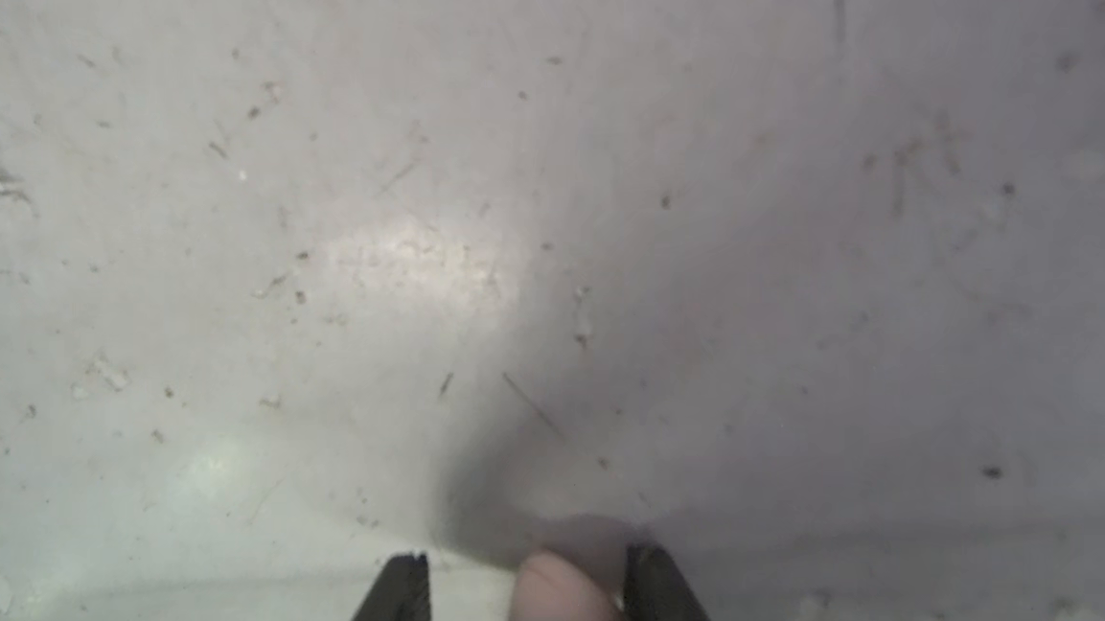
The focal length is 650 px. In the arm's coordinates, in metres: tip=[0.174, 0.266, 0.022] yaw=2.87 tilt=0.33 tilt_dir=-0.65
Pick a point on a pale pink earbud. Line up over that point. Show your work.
Pale pink earbud: at (561, 614)
Where the gripper would land: (522, 559)
Gap right in the image ≈ 0.006 m
Gap up in the image ≈ -0.004 m
Image right, in the arm's axes = (cos(yaw), sin(yaw)) = (cos(2.87), sin(2.87)) = (-0.963, 0.268)
Image up, in the arm's axes = (-sin(yaw), cos(yaw)) = (-0.268, -0.963)
Move = gap right * image right + gap up * image up = 0.006 * (-0.963, 0.268) + (-0.004) * (-0.268, -0.963) = (-0.005, 0.005) m
Target = tip + move = (0.174, 0.266) + (-0.005, 0.005) = (0.169, 0.271) m
Distance to move = sqrt((-0.005)^2 + 0.005^2) = 0.007 m
Lined up to begin with (within 0.02 m)? 0.007 < 0.02, so yes
